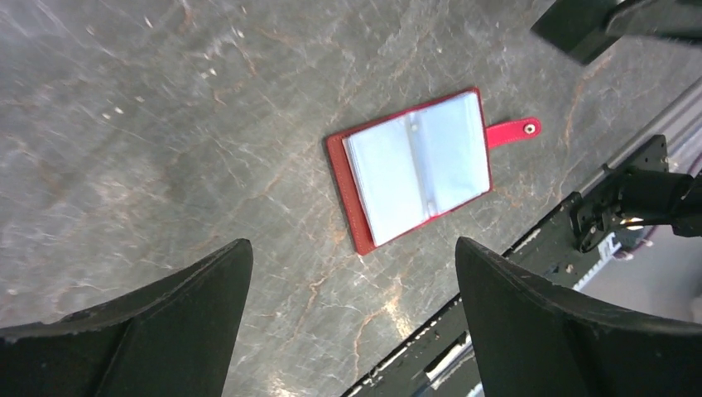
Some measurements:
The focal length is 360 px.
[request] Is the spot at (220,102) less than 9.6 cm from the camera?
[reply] No
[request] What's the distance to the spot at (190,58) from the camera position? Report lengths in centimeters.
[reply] Close to 22.6 cm.
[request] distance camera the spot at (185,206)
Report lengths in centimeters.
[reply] It's about 24.1 cm away.
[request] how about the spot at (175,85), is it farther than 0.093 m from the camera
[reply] Yes
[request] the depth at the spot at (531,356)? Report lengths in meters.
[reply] 0.084 m.
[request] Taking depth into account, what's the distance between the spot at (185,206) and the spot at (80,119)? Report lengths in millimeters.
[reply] About 76 mm apart.
